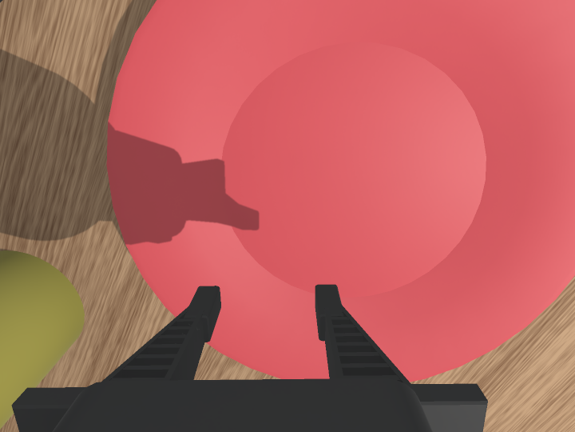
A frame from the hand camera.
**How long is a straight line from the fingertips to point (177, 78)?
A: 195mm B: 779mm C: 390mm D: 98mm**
D

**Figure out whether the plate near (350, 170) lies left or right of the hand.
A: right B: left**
A

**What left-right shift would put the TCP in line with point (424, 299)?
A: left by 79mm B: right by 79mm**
B

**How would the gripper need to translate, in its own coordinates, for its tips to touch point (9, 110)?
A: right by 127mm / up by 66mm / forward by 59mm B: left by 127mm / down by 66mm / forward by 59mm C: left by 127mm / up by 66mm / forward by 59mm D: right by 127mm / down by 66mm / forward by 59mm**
C

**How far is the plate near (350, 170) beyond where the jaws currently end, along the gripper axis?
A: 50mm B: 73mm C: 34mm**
A

